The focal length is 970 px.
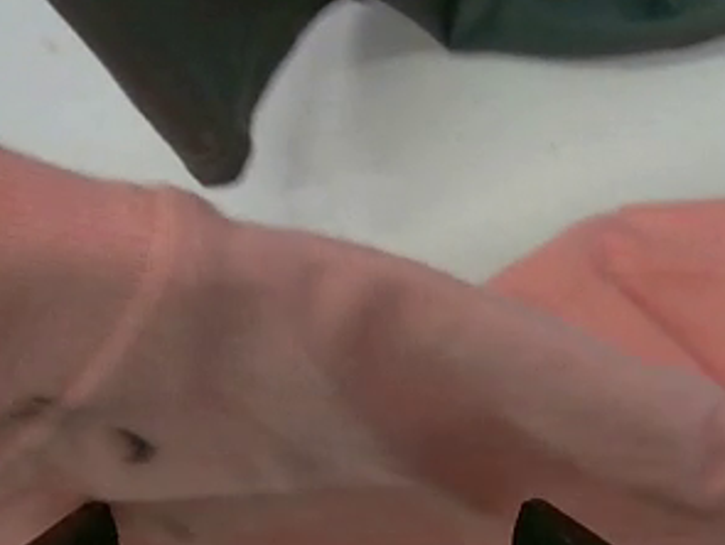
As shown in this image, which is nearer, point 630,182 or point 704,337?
point 704,337

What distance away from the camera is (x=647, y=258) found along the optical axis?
1.137ft

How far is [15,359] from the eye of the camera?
4.51 inches

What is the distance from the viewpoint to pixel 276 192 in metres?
0.467

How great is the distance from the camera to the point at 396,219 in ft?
1.379

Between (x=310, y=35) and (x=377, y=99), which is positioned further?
(x=310, y=35)

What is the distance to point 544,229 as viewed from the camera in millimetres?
378

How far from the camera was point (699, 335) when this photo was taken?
0.328 metres

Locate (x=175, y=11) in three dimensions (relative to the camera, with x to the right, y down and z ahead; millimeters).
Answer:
(-67, -93, 358)

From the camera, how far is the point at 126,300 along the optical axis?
11.3cm

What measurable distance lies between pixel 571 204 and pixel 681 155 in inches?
1.69

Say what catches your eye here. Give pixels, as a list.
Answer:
- t-shirt (333, 379)

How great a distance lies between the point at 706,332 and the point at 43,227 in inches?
10.50

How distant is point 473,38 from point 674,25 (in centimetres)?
8.9

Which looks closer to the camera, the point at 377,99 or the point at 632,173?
the point at 632,173

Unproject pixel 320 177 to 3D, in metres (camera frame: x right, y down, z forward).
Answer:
(-0.020, -0.043, 0.454)

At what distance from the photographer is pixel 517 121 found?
1.306 feet
